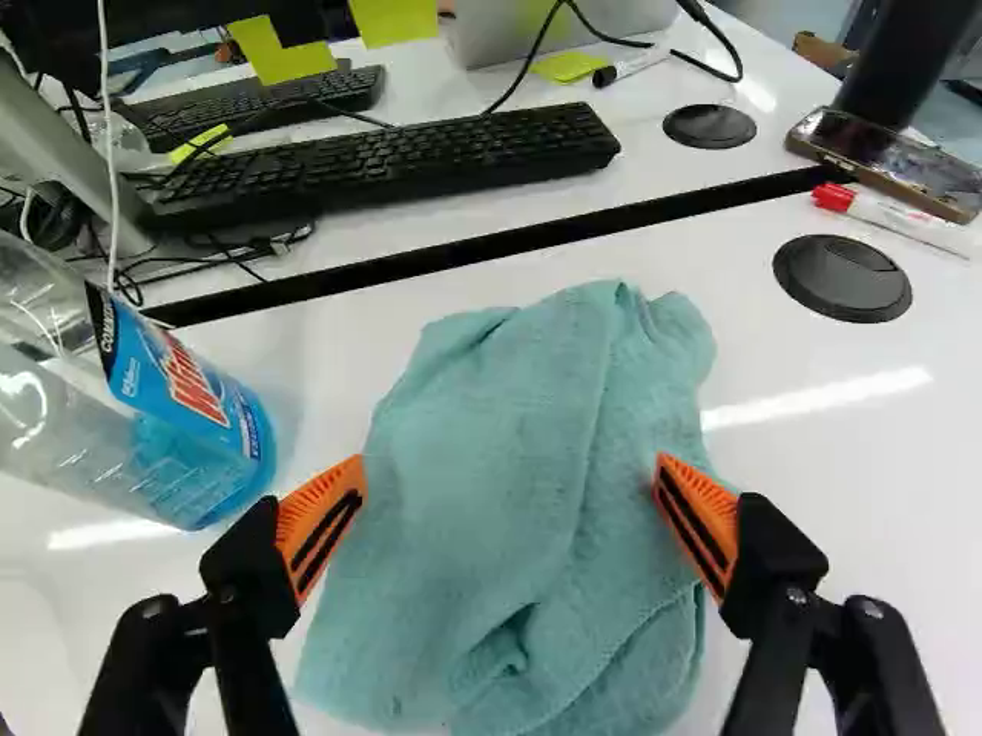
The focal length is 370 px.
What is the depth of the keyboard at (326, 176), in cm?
34.3
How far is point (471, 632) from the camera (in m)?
0.143
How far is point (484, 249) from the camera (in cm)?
31.6
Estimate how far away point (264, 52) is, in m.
0.319
